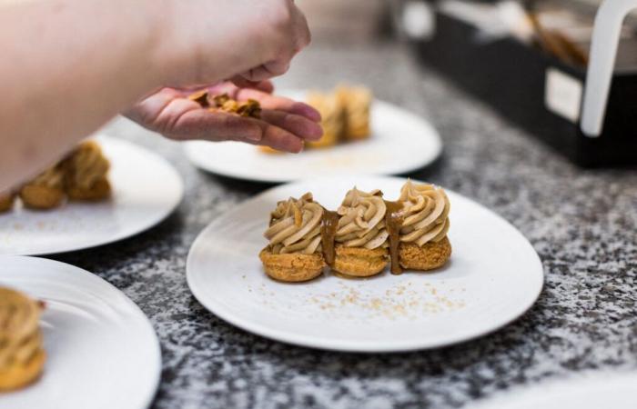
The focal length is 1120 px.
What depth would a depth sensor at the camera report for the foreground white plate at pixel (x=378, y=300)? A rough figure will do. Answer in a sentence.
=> It's 83 cm away.
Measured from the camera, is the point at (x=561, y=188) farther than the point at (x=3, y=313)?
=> Yes.
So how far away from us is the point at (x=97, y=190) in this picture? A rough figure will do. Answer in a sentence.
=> Its depth is about 101 cm.
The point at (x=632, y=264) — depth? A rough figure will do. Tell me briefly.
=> Estimated at 91 cm.
